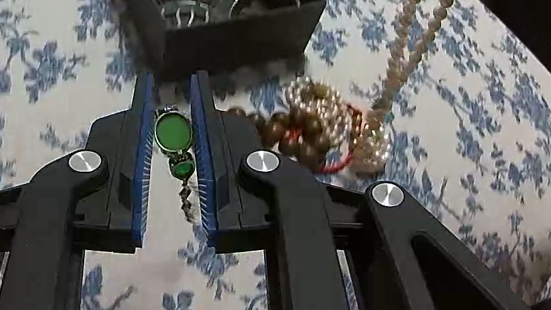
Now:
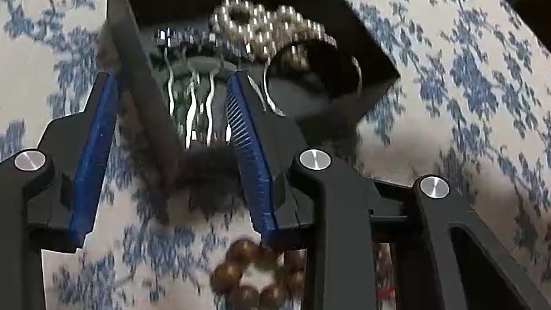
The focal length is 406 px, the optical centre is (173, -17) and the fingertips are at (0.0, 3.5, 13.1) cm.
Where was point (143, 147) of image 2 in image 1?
[141, 53]
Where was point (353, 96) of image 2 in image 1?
[286, 8]
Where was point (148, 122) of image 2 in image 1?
[146, 37]
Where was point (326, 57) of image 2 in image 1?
out of view
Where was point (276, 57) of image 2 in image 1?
[240, 0]
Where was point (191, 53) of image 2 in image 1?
out of view
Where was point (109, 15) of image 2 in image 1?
out of view
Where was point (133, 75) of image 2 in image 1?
[138, 10]
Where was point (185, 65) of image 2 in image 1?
[173, 4]
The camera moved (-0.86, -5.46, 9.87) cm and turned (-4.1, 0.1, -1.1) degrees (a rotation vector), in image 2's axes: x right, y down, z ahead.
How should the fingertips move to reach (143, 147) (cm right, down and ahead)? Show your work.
In image 1: (141, 53)
Lens distortion: small
With the camera's turn undone = (141, 53) rotated by (4.1, -0.1, 1.1) degrees = (140, 23)
Parallax in y = 23 - 147 = -124 px
Pixels from centre = 23 - (-17) = 40 px
Depth = (focal length * move down - pixels from centre * move ahead) / parallax = (406 * (-5.46) - 40 * 9.87) / (-124) = (-2216.76 - 394.8) / (-124) = -2611.56 / (-124) = 21.1 cm
Right of the camera ~ -1.7 cm
Down from the camera ~ 9.1 cm
Offset = (right, down, depth) - fingertips = (-1.7, 9.1, 21.1) - (0.0, 3.5, 13.1) = (-1.7, 5.6, 8.0) cm
Would the fingertips close on that exact spot? no
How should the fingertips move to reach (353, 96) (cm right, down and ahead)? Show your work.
In image 1: (286, 8)
Lens distortion: too large to triangulate
Estimated depth ~ 17.5 cm
Right of the camera ~ 8.6 cm
Down from the camera ~ 5.4 cm
Offset = (right, down, depth) - fingertips = (8.6, 5.4, 17.5) - (0.0, 3.5, 13.1) = (8.6, 1.9, 4.4) cm
Would the fingertips close on that exact spot? no
